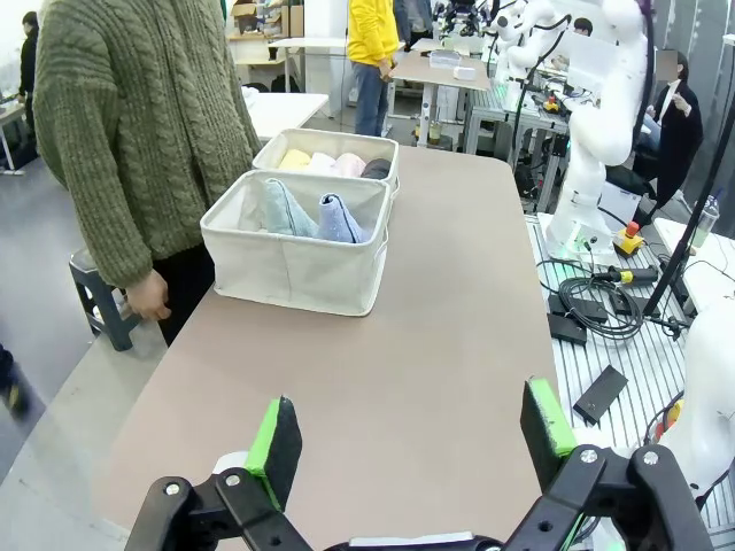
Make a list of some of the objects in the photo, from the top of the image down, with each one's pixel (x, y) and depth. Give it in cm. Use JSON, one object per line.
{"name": "cardboard box", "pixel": [293, 17], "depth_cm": 354.0}
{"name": "clear plastic container", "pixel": [438, 59], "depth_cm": 256.3}
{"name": "white fabric storage bin", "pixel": [333, 145], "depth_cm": 94.7}
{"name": "yellow folded cloth", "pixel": [295, 158], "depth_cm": 95.2}
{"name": "pale pink folded cloth", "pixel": [349, 164], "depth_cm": 94.1}
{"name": "dark gray folded cloth", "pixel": [378, 169], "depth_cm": 92.4}
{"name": "clear plastic container", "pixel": [710, 215], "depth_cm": 95.0}
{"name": "light blue folded cloth", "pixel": [337, 224], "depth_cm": 58.9}
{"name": "white fabric storage bin", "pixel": [253, 264], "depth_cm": 63.3}
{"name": "gray plastic stool", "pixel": [92, 290], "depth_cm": 146.2}

